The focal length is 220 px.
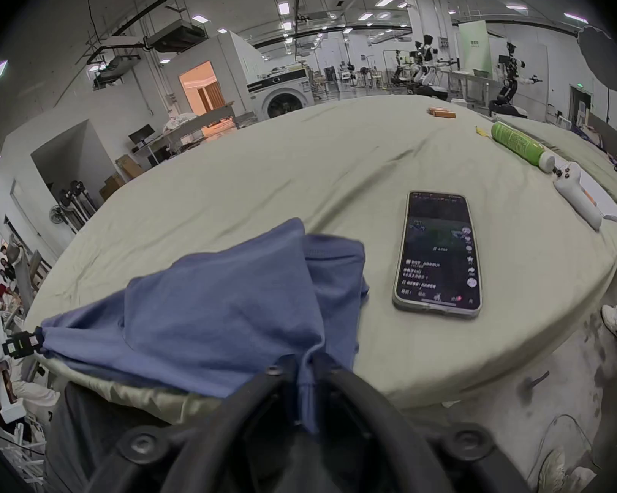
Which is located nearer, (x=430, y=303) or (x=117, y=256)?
(x=430, y=303)

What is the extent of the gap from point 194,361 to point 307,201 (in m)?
0.231

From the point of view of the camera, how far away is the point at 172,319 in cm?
19.4

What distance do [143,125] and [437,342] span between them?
753.5 centimetres

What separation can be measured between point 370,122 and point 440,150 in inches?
10.51

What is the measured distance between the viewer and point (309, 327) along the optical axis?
0.534ft

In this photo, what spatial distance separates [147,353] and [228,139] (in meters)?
0.857

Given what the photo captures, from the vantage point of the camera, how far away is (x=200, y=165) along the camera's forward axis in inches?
24.03

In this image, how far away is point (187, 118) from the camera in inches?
72.62

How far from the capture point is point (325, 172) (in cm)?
33.3

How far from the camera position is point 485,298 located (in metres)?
0.130

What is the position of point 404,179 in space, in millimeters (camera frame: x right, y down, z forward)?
(131, -93, 269)

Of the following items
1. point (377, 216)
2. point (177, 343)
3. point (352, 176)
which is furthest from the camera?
point (352, 176)

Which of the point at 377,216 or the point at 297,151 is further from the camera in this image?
the point at 297,151

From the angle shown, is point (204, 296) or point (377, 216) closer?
point (204, 296)

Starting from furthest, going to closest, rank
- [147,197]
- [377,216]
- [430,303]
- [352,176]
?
[147,197], [352,176], [377,216], [430,303]

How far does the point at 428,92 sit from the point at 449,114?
443.9 centimetres

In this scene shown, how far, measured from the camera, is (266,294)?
0.188 meters

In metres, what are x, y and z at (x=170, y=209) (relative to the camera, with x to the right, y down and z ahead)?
(-0.306, -0.087, 0.415)

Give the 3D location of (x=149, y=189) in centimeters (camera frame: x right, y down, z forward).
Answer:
(-57.9, -22.2, 64.0)

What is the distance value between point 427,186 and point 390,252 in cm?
12.9

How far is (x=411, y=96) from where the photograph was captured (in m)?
0.832

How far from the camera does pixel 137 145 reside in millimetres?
4232
